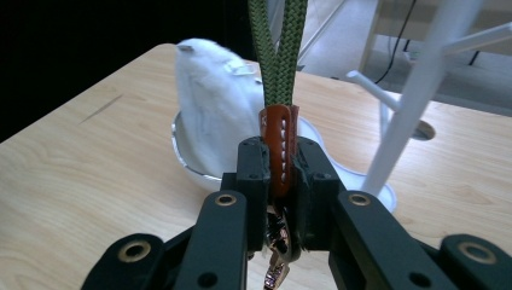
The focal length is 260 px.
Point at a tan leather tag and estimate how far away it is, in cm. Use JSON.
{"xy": [278, 115], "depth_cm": 9.0}
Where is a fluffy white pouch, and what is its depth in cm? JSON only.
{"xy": [219, 87], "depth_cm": 19.7}
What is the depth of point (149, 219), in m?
0.294
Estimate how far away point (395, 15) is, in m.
1.247
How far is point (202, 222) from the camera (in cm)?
6.2
